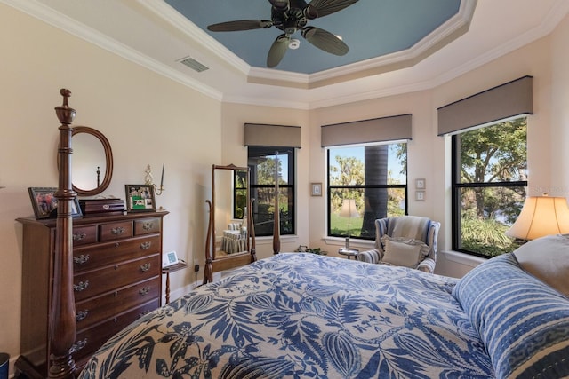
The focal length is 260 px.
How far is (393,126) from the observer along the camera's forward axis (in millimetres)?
3564

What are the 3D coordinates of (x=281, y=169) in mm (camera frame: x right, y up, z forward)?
(-51, 332, 4152)

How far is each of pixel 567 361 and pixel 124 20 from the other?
3189mm

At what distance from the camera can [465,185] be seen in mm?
3080

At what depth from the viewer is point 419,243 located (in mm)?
3008

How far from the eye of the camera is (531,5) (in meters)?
2.01

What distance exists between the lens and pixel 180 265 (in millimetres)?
2859

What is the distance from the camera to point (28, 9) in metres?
1.93

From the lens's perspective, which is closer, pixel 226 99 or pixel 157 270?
pixel 157 270

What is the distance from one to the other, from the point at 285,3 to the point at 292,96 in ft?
7.24

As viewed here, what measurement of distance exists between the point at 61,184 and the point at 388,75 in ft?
11.2

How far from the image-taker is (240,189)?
11.9 ft

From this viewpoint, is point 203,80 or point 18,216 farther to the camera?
point 203,80

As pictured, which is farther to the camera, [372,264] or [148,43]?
[148,43]

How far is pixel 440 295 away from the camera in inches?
55.2

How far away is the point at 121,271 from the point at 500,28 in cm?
388

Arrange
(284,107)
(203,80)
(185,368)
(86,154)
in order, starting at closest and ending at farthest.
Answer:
(185,368), (86,154), (203,80), (284,107)

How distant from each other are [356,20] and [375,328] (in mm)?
2603

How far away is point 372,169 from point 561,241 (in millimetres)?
2799

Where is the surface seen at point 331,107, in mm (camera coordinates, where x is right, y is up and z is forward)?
(736, 1290, 4035)

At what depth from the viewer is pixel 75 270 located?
176 cm

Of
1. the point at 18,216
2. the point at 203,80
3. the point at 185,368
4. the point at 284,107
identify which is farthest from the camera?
the point at 284,107

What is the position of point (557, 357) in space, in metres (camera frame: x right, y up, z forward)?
(0.72, -0.44, 0.67)
